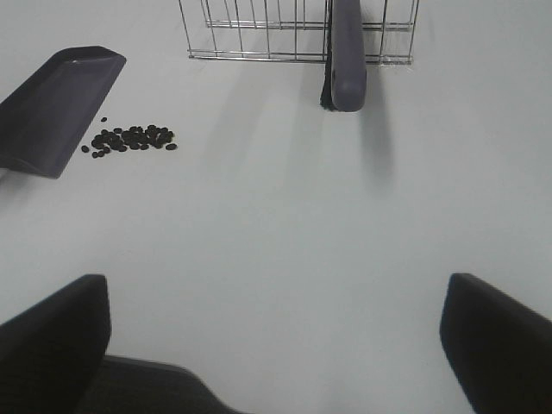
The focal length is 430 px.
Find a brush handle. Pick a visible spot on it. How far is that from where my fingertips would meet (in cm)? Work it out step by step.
Where the fingertips would meet: pixel (276, 304), depth ~ 12.0 cm
Brush handle: pixel (348, 45), depth ~ 35.6 cm
Ahead = object depth - fingertip depth = 35.6 - 12.0 = 23.6 cm
Right of the fingertips ~ 5.9 cm
Down from the fingertips ~ -15.2 cm
Straight-line distance = sqrt(ahead**2 + right**2 + down**2) = sqrt(23.6**2 + 5.9**2 + (-15.2)**2) = 28.7 cm
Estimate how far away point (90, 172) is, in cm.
47.1
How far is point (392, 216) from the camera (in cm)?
41.0
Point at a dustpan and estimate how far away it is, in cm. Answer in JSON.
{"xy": [47, 116], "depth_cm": 53.0}
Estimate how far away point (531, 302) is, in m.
0.35
